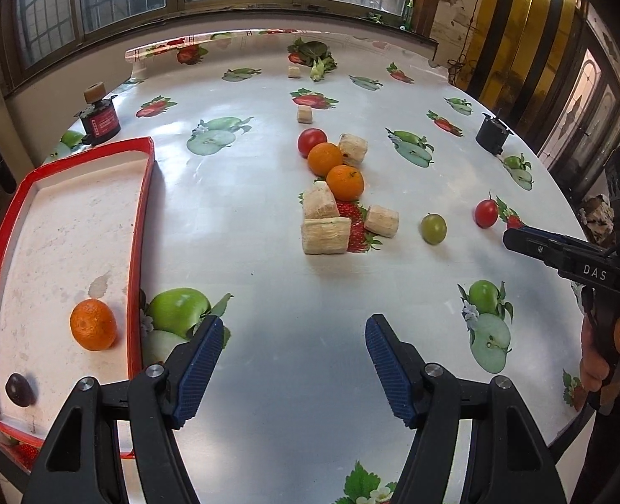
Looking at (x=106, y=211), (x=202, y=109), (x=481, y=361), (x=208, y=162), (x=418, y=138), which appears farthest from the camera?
(x=418, y=138)

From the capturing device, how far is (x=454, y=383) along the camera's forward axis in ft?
0.216

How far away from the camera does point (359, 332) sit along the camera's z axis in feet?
0.573

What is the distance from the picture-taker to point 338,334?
0.172 metres

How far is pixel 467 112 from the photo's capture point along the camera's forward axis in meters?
0.483

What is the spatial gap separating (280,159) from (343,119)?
142 mm

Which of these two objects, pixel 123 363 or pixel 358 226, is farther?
pixel 358 226

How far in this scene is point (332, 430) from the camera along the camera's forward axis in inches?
5.29

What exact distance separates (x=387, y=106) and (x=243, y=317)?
0.428m

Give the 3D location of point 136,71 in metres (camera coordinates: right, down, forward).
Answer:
(-0.407, -0.437, 0.399)

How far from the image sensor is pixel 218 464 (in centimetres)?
11.1

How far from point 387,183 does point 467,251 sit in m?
0.115

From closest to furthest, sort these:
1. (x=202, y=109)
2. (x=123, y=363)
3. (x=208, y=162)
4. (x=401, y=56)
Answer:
(x=123, y=363), (x=208, y=162), (x=202, y=109), (x=401, y=56)

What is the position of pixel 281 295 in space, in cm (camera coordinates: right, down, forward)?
(-2.0, 3.1, 18.2)

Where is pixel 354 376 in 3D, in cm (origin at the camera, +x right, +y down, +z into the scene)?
(3.1, 8.3, 15.7)

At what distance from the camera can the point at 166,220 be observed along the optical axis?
0.205 meters

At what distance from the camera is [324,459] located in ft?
0.402

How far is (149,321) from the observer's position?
15.5cm

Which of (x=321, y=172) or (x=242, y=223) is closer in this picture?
(x=242, y=223)

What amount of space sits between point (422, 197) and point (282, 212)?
0.520 ft

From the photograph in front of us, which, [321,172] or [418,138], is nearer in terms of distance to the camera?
[321,172]

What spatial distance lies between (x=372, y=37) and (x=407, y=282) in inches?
55.11

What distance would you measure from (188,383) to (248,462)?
9.7 centimetres
